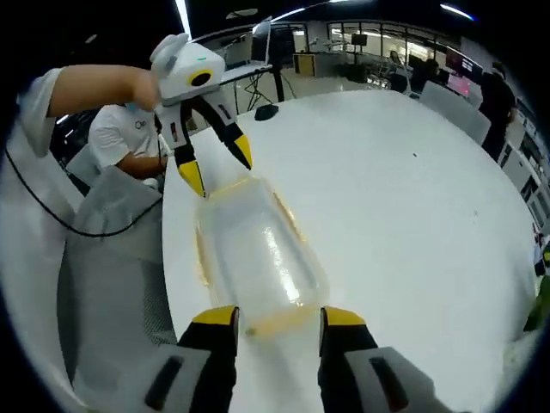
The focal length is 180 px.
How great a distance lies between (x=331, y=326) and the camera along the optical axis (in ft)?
0.270

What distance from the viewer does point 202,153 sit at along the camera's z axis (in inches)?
17.69

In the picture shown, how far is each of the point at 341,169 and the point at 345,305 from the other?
0.244 metres

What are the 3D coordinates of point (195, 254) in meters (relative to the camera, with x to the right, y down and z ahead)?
(-0.130, 0.056, 0.269)

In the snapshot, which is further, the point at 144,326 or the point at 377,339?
the point at 144,326

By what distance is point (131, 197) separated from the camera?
308mm

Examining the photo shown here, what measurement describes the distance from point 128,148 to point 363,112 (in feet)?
3.181

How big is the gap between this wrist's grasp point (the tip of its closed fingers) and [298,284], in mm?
98

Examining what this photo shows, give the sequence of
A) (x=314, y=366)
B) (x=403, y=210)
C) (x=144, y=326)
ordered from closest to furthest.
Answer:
(x=314, y=366), (x=144, y=326), (x=403, y=210)

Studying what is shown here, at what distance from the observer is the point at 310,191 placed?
30.5 cm

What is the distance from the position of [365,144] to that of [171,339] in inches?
21.47

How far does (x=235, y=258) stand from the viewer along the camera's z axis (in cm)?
25.5

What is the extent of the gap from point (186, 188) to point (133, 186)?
13.8 cm

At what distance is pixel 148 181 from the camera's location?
601 mm

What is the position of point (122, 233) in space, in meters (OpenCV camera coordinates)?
(-0.298, 0.028, 0.257)

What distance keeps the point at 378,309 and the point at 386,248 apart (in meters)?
0.088

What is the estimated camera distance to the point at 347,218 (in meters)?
0.262

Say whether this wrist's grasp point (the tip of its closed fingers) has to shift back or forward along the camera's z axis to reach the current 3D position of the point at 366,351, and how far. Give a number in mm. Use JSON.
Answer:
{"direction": "back", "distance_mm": 74}

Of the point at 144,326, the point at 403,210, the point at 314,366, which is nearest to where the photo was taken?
the point at 314,366

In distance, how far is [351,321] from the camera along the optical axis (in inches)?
3.29

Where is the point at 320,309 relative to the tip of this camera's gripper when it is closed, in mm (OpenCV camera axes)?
(42, 54, 69)

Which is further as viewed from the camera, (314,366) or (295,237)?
(295,237)

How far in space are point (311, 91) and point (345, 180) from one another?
123.94 inches

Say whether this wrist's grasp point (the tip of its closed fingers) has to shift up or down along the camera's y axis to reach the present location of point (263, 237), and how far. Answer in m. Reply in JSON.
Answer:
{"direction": "up", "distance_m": 0.029}

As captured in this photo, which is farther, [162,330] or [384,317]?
[162,330]

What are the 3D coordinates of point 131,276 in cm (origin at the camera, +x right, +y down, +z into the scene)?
(-24.9, 9.8, 22.7)

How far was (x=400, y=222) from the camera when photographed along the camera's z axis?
242mm
